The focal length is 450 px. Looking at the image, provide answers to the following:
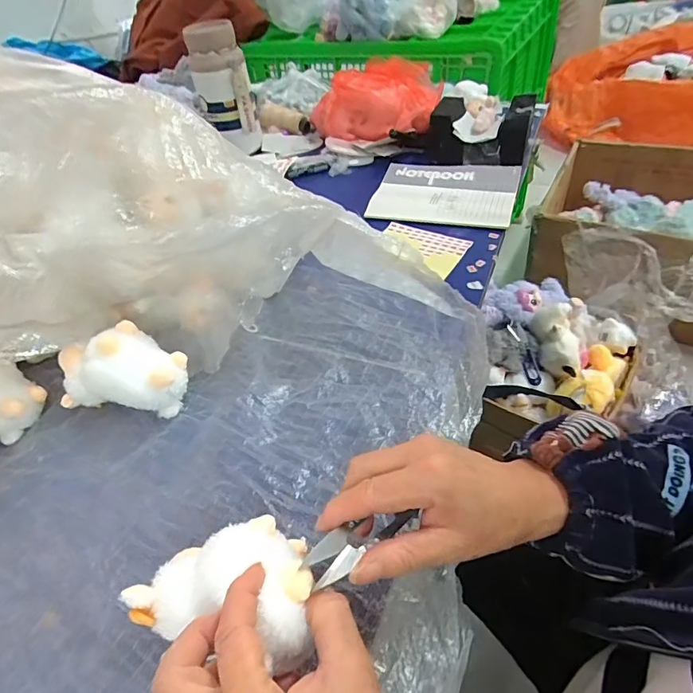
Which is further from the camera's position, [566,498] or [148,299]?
[148,299]

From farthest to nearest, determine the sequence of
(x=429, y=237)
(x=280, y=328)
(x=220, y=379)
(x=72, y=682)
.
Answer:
(x=429, y=237) > (x=280, y=328) > (x=220, y=379) > (x=72, y=682)

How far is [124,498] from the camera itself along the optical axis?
1.228ft

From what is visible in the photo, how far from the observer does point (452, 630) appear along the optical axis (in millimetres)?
292

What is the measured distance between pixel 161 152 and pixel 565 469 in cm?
40.3

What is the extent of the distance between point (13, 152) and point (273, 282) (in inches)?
8.51

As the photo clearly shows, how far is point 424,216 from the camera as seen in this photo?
0.626m

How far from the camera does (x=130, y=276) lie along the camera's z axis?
401 millimetres

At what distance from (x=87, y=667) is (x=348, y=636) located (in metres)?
0.193

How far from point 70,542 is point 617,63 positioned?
2.691 meters

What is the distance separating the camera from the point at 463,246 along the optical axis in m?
0.576

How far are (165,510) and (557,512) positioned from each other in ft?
0.945

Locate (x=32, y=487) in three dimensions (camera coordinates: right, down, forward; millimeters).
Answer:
(-269, 121, 388)

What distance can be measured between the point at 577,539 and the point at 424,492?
9.9cm

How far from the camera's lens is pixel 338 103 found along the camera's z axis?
2.510 ft

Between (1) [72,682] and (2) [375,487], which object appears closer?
(2) [375,487]

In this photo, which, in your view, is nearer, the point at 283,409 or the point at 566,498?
the point at 566,498

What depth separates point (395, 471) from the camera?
256 millimetres

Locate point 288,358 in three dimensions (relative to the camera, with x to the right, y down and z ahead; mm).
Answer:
(-59, 13, 465)

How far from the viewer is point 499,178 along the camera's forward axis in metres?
0.664

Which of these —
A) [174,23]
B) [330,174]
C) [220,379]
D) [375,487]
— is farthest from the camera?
[174,23]

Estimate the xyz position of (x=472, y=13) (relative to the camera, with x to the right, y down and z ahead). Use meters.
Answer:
(0.285, -0.753, 1.024)

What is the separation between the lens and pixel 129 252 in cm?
37.5
